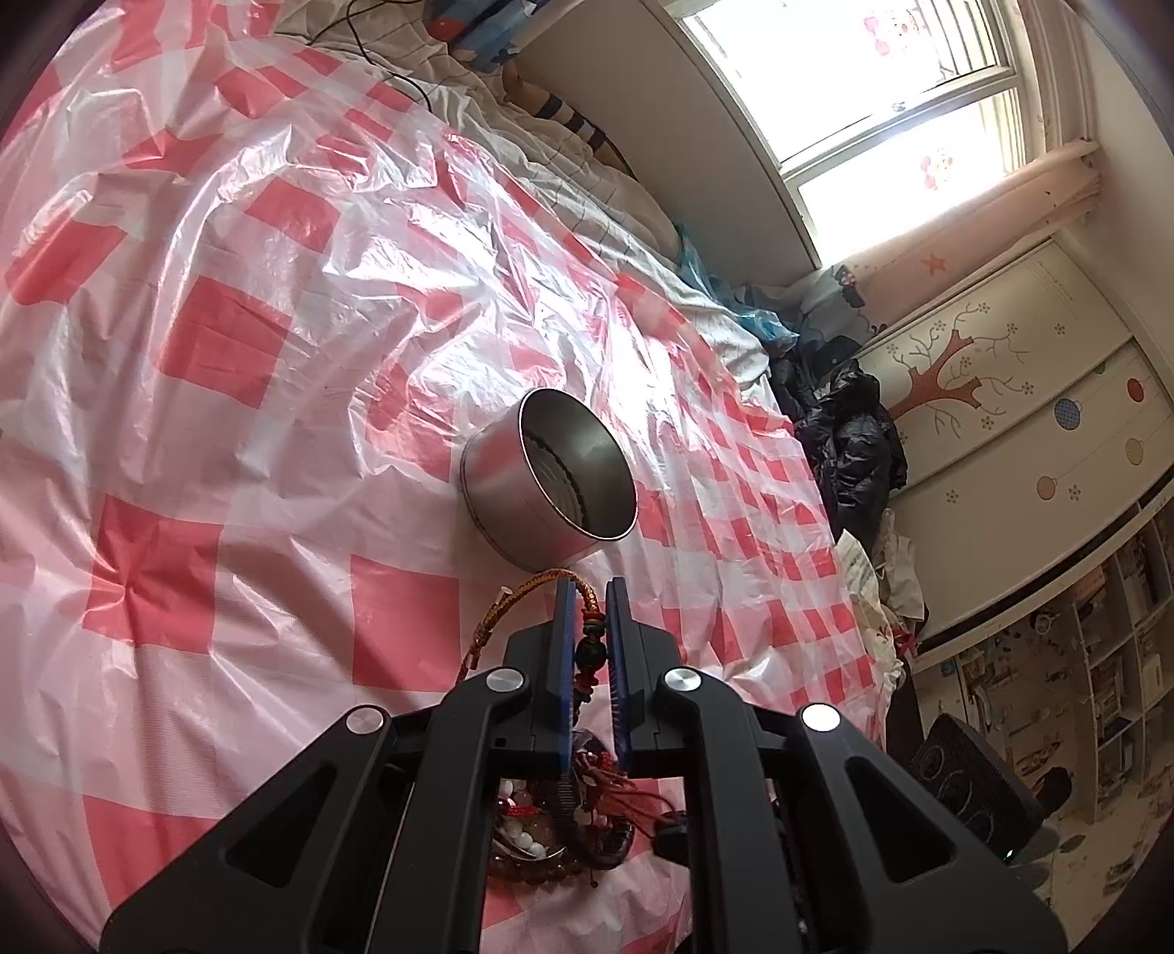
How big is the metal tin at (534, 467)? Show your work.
Actual span ≈ 8.7 cm
Opposite edges: (496, 419), (598, 548)
Span in the image = √((598 − 496)² + (548 − 419)²) = 164 px
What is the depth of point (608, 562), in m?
0.31
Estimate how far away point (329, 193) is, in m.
0.22
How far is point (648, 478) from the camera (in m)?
0.42
